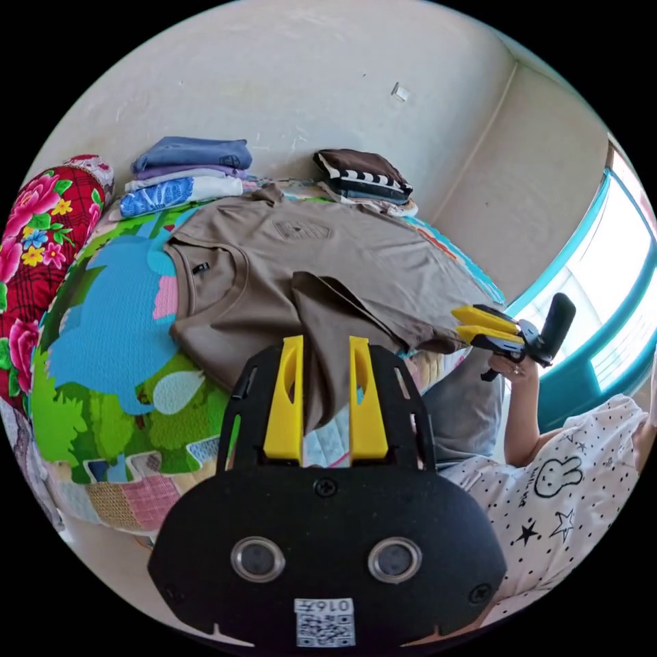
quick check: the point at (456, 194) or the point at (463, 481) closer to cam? Going with the point at (463, 481).
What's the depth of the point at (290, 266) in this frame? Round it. Estimated at 32 cm.
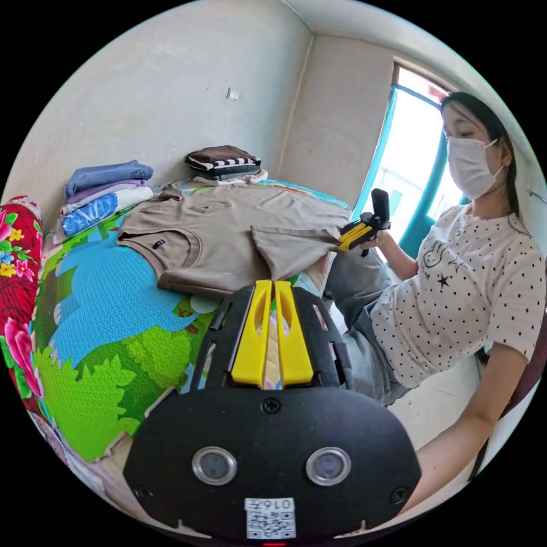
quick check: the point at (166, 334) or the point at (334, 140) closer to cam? Going with the point at (166, 334).
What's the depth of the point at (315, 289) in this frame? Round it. Estimated at 34 cm.
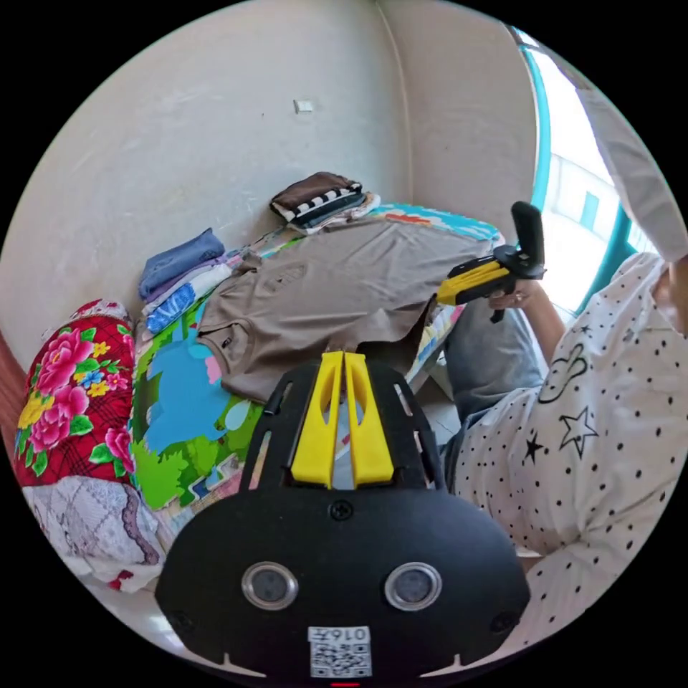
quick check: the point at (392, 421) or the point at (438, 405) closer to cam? Going with the point at (392, 421).
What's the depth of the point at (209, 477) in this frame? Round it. Estimated at 24 cm.
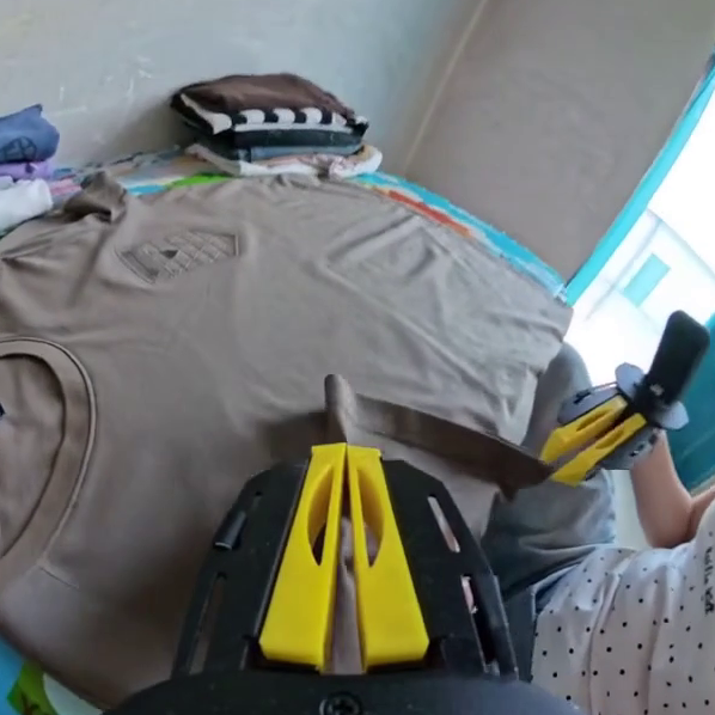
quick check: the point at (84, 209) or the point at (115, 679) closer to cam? Going with the point at (115, 679).
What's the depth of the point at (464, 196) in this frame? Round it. Estimated at 172 cm.
